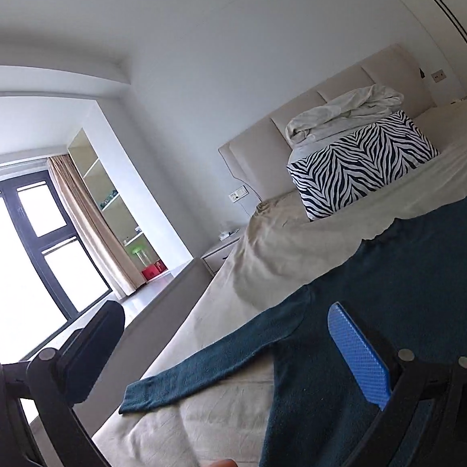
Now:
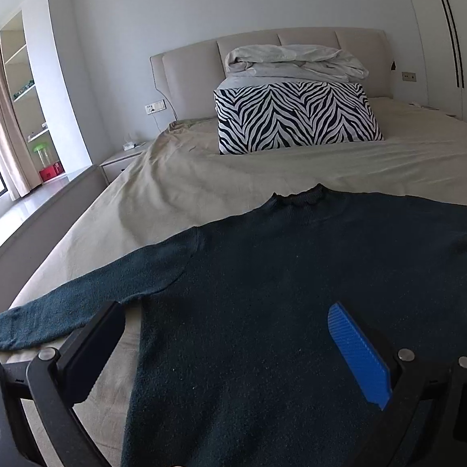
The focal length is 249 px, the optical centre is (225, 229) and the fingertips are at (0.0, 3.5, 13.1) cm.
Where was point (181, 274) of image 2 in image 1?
[302, 321]
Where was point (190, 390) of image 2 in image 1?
[319, 401]
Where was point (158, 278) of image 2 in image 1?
[282, 329]
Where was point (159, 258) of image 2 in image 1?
[281, 315]
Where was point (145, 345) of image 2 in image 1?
[279, 378]
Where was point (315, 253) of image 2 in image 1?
[404, 273]
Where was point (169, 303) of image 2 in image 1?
[295, 343]
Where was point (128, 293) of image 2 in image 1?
[259, 345]
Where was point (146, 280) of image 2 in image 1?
[272, 333]
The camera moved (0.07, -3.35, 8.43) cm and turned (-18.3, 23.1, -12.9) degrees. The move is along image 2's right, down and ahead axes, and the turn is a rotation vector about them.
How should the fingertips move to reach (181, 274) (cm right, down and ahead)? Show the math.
Same point in image 1: (302, 321)
Lens distortion: too large to triangulate
Depth by eye ≈ 34.2 cm
Right of the camera = (x − centre x) × depth ÷ focal length = (181 − 225) × 34.2 ÷ 249 = -6.0 cm
Down from the camera = (y − centre y) × depth ÷ focal length = (274 − 229) × 34.2 ÷ 249 = 6.2 cm
From the fingertips = (right, down, depth) − fingertips = (-6.0, 6.2, 34.2) − (0.0, 3.5, 13.1) = (-6.0, 2.7, 21.1) cm
Between the fingers? no
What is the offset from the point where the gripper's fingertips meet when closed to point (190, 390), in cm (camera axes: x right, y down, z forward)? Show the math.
Same point in image 1: (319, 401)
Lens distortion: too large to triangulate
Depth by eye ≈ 20.0 cm
Right of the camera ≈ -3.3 cm
Down from the camera ≈ 15.4 cm
From the fingertips = (right, down, depth) − fingertips = (-3.3, 15.4, 20.0) − (0.0, 3.5, 13.1) = (-3.3, 11.9, 6.9) cm
Between the fingers? no
